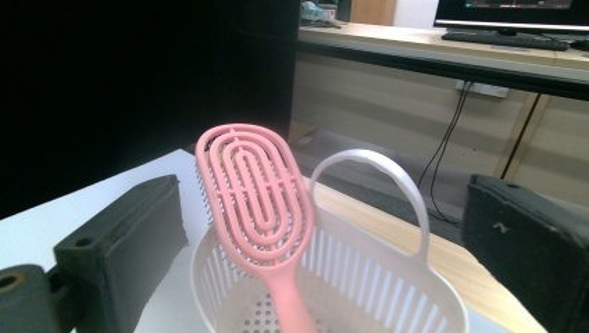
### Which one is less deep in the scene, the pink hairbrush at x=256, y=201 or point x=573, y=15? Reply in plain English.
That would be the pink hairbrush at x=256, y=201.

### So which is further, point x=352, y=175 or point x=561, y=221? Reply in plain English.
That would be point x=352, y=175.

### Quick one: point x=516, y=222 nearer the lens than point x=272, y=96?
Yes

### In this picture, how far from the camera is point x=520, y=228 in millimeters? Reply in plain English.
It's roughly 72 millimetres from the lens.

### please estimate depth for point x=563, y=38
Answer in millimeters. Reply in plain English.
Around 1191 millimetres.

### Taking depth into account, what's the distance between the pink hairbrush at x=256, y=201 and point x=561, y=221 in millimeters? Reply in plain English.
It's about 168 millimetres.

### How much is the distance from point x=516, y=222 to point x=563, y=38 in millimeters? Reply in plain English.
Estimated: 1597 millimetres.

